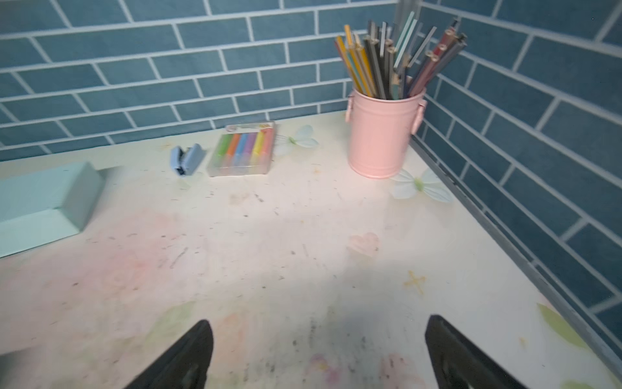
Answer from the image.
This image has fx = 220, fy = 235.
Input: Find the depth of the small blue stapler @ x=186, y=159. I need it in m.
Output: roughly 0.37 m
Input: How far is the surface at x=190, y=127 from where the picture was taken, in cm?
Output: roughly 50 cm
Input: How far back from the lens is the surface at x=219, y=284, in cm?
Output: roughly 25 cm
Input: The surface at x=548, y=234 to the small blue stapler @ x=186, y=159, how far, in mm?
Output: roughly 523 mm
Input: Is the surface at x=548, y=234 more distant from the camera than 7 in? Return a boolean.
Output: true
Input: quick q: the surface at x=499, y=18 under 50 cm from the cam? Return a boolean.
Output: true
